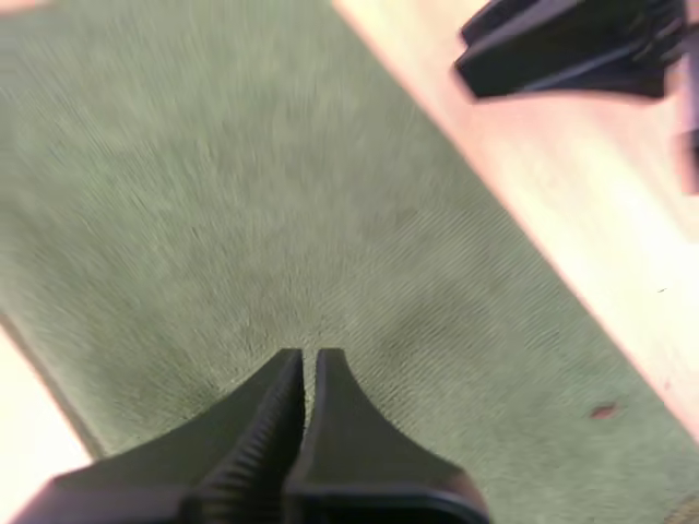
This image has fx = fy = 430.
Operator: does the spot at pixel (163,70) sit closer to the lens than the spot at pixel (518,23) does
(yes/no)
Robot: no
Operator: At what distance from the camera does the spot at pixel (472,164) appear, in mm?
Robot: Looking through the camera, the spot at pixel (472,164) is about 246 millimetres away.
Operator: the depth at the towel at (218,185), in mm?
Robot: The towel at (218,185) sits 218 millimetres from the camera.
